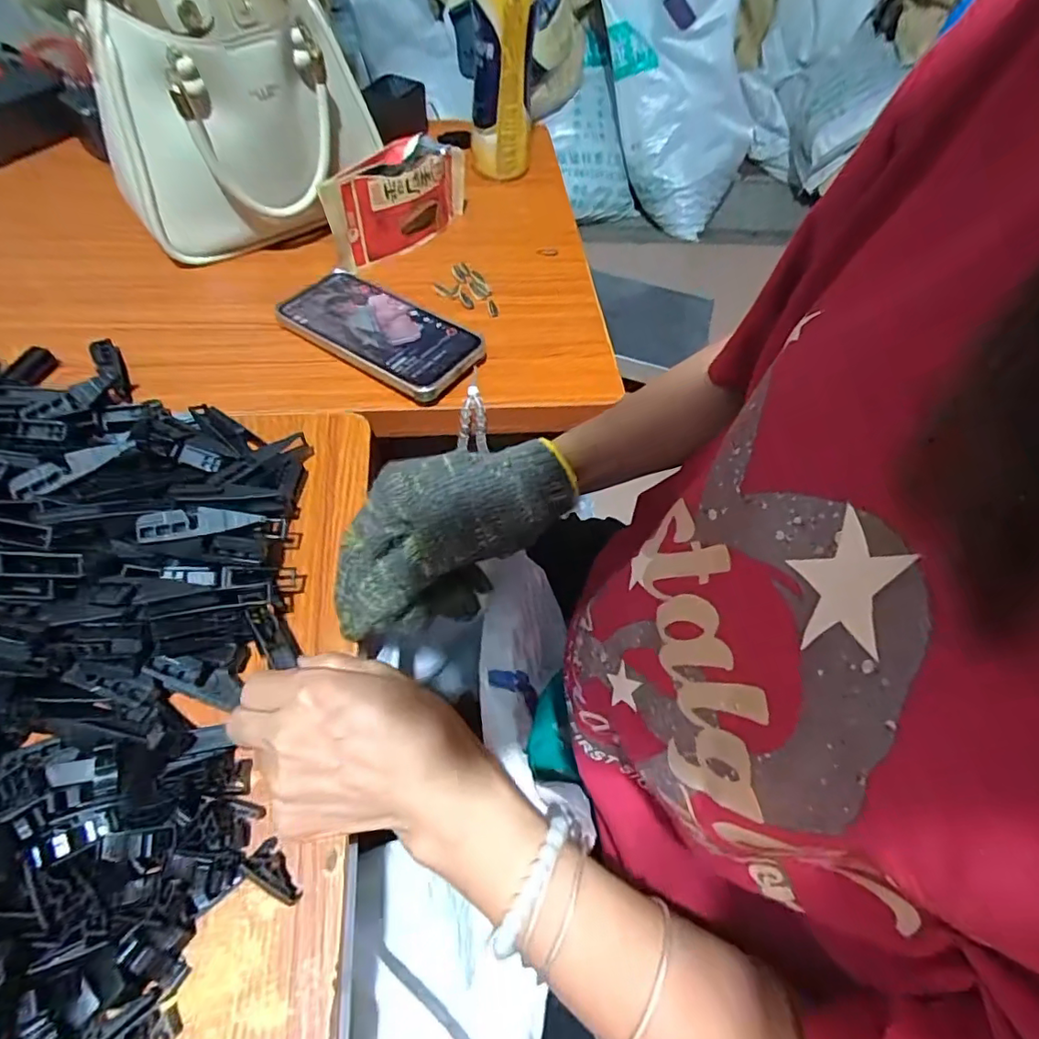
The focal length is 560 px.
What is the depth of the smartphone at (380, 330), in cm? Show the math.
Edges: (304, 289), (463, 378)
Real span parallel to the image plane ≈ 15.0 cm
Span in pixels = √((463 − 304)² + (378 − 289)²) = 182 px
Distance = focal length × real span ÷ span in pixels = 560 × 15.0 ÷ 182 = 46.2 cm
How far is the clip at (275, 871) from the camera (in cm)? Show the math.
Edges: (261, 843), (292, 905)
Real span parallel to the image plane ≈ 3.2 cm
Span in pixels = √((292 − 261)² + (905 − 843)²) = 69 px
Distance = focal length × real span ÷ span in pixels = 560 × 3.2 ÷ 69 = 26.0 cm
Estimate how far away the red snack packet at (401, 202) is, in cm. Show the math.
Edges: (328, 224), (465, 171)
Real span parallel to the image plane ≈ 13.7 cm
Span in pixels = √((465 − 328)² + (224 − 171)²) = 147 px
Distance = focal length × real span ÷ span in pixels = 560 × 13.7 ÷ 147 = 52.2 cm
